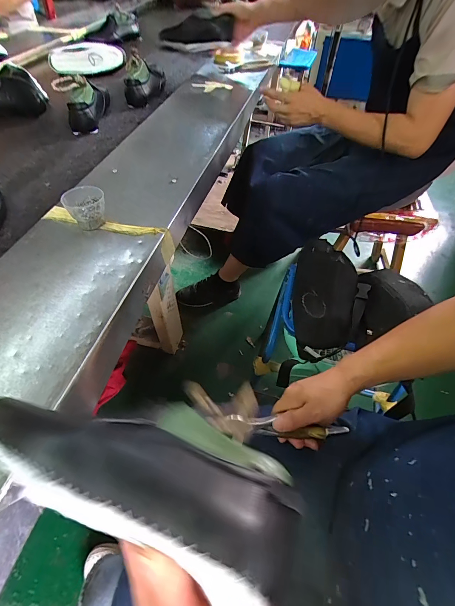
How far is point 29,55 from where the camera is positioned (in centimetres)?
122.6

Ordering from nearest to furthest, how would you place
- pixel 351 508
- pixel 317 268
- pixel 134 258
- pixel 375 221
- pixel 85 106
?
pixel 351 508, pixel 134 258, pixel 317 268, pixel 85 106, pixel 375 221

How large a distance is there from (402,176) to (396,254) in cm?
29.3

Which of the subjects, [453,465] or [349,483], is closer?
[453,465]

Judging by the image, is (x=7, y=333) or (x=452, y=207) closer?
(x=7, y=333)

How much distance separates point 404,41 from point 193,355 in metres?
1.068

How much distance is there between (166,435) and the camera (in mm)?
217

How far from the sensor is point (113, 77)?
45.87 inches

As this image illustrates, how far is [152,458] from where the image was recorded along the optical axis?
200mm

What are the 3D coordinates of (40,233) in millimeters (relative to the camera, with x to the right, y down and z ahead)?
(-312, -116, 509)

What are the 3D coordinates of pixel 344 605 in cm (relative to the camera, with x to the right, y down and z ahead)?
(11.8, 30.6, 30.8)

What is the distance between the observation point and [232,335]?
1.201 metres

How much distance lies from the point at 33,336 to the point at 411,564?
17.93 inches

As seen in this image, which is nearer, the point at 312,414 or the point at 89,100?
the point at 312,414

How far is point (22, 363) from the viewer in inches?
14.53

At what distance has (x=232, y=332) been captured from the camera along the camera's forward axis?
1206mm

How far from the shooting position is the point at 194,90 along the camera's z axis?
941mm

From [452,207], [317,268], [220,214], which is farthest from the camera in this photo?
[452,207]

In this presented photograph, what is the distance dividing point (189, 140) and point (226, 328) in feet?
2.314

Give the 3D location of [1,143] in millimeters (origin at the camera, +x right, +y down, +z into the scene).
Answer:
(-577, -408, 779)

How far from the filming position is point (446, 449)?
0.292 metres

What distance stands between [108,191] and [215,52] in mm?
813

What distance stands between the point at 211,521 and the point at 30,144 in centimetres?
94.6
